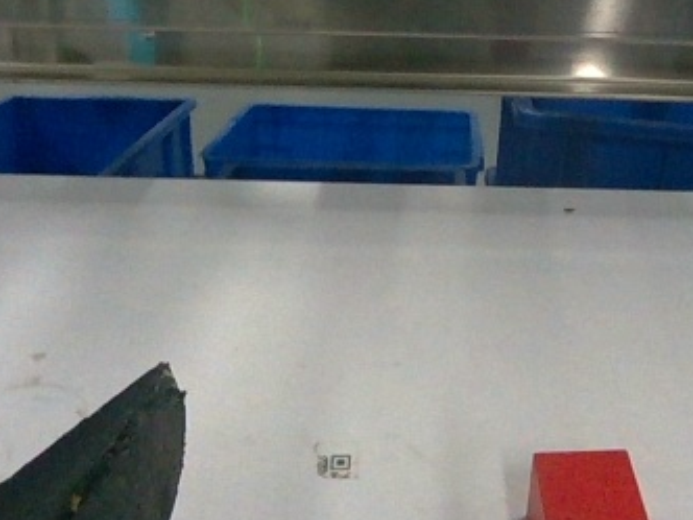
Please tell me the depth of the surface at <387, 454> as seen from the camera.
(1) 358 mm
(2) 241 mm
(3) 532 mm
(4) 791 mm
(1)
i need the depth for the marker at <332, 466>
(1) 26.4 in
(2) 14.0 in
(2)
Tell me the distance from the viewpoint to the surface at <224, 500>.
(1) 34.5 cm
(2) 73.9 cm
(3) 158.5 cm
(1)
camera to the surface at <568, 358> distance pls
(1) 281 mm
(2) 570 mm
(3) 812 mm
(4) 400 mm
(4)
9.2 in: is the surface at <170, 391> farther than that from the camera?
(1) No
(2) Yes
(1)
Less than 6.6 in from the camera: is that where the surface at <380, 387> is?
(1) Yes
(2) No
(2)
